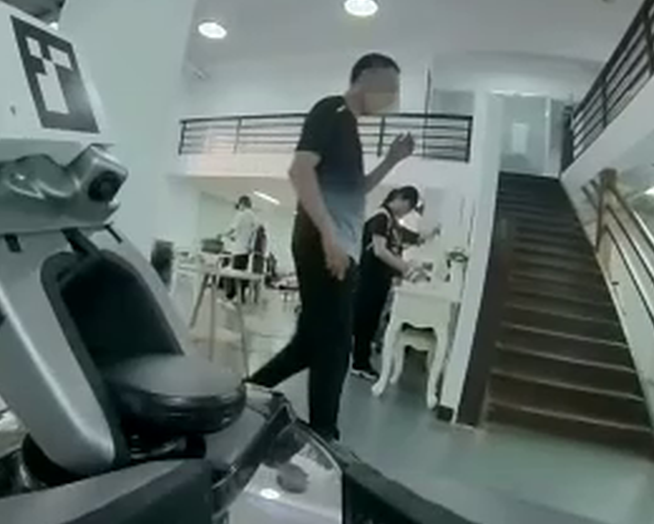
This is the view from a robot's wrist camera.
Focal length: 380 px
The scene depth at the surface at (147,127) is 2.7 feet.
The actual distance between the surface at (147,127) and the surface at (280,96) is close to 23.3 feet.
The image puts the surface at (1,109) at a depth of 0.3 feet.
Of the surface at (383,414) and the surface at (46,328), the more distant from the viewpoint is the surface at (383,414).
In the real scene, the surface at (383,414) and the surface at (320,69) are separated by 22.3 feet, point to point.
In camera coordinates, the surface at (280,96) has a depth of 23.8 feet.
